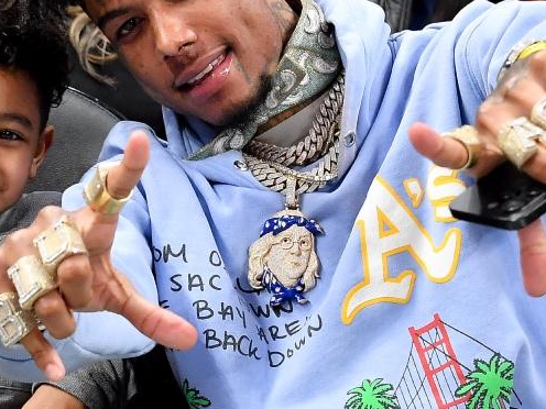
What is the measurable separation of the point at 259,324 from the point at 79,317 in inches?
8.7

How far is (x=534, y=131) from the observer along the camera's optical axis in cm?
104

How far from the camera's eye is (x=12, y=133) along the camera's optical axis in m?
1.66

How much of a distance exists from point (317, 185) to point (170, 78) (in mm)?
200

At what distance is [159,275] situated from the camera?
1.43 metres

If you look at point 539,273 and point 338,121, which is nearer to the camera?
point 539,273

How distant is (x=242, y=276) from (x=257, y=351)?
8cm

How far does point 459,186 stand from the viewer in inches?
53.7

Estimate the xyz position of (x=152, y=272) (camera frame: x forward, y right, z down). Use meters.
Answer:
(1.43, -0.13, 0.07)

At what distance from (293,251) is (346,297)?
0.08 m

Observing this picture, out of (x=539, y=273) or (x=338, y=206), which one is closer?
(x=539, y=273)

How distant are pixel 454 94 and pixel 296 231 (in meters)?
0.22

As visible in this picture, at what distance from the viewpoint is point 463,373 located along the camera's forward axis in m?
1.35

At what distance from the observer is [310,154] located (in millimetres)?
1476

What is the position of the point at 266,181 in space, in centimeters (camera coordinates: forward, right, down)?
(147, -1, -3)

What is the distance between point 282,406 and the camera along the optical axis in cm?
140

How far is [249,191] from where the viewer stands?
146 cm

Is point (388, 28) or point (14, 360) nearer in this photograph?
point (14, 360)

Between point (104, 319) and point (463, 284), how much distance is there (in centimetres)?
36

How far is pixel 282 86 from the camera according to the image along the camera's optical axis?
4.83 ft

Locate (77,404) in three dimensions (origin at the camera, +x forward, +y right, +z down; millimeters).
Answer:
(1537, -228, 233)
